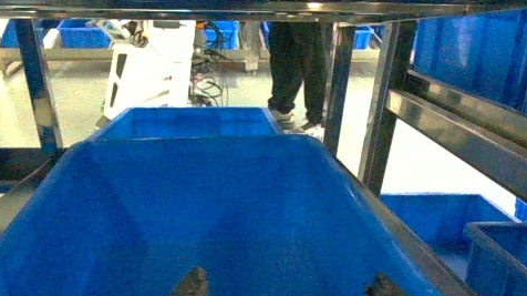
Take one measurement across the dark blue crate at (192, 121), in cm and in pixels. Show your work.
True span: about 33.9 cm
Opposite edges: (108, 124), (273, 120)
Apparent span = sqrt((273 - 108)^2 + (124 - 120)^2) = 165 px
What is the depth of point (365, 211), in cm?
41.0
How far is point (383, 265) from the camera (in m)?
0.36
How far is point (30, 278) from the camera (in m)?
0.38
